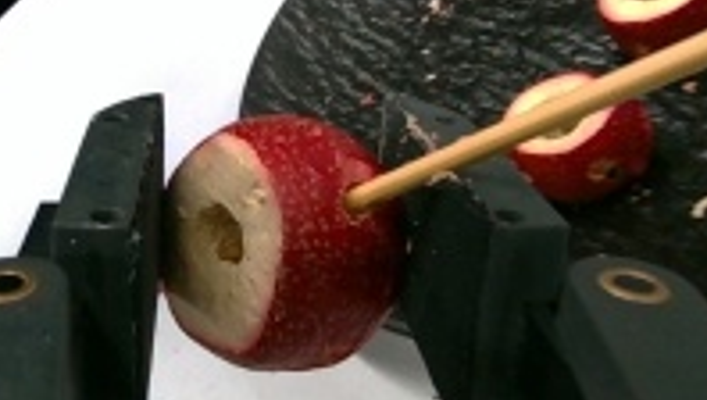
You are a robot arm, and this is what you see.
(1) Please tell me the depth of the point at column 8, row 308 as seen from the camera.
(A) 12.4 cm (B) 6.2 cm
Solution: B
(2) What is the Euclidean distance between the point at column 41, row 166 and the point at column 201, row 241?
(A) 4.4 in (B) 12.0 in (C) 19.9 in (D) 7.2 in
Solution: B
